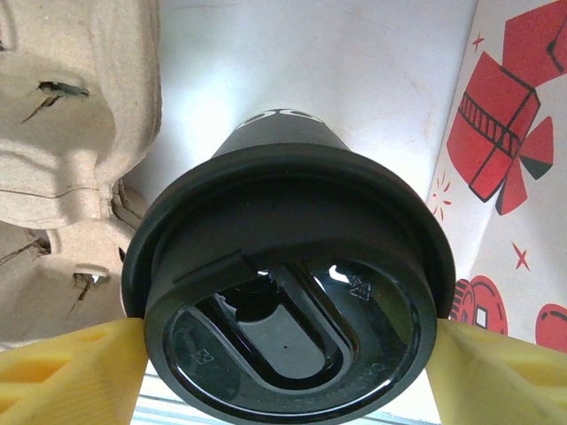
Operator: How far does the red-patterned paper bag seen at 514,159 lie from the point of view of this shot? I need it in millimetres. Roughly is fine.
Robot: 125 mm
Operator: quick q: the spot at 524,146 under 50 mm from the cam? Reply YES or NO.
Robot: NO
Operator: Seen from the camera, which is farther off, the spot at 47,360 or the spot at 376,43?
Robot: the spot at 376,43
